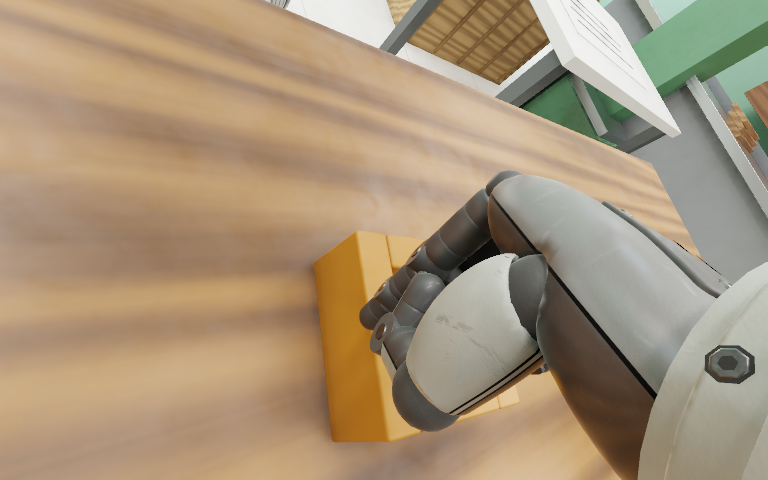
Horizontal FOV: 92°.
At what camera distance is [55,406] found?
0.451ft

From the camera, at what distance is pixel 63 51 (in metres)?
0.188

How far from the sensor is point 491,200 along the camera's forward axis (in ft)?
0.345

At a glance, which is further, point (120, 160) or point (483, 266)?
point (120, 160)

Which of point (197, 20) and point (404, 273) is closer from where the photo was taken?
point (404, 273)

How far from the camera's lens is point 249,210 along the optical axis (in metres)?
0.216

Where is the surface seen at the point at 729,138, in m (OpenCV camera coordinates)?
(1.778, -0.522, 1.916)

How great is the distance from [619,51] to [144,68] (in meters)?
1.868

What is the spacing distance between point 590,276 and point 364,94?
0.303 m

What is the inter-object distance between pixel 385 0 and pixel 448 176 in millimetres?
2105

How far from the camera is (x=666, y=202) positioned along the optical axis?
0.902 meters

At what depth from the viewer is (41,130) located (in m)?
0.169

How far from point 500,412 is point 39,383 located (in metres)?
0.266

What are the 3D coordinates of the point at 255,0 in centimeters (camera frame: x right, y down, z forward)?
(-10.0, -18.7, 29.0)

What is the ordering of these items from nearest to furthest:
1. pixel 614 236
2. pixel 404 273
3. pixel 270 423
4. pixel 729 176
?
pixel 614 236 → pixel 404 273 → pixel 270 423 → pixel 729 176

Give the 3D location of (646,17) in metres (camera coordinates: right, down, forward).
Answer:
(1.540, -1.305, 2.185)

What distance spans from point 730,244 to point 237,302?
8.549 ft

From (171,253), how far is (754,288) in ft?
0.662

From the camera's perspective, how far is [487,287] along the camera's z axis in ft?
0.249

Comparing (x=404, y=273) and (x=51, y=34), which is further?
(x=51, y=34)

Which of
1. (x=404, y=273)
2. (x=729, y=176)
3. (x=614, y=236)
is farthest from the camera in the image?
(x=729, y=176)

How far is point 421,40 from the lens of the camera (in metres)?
2.020

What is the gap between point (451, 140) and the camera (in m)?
0.390
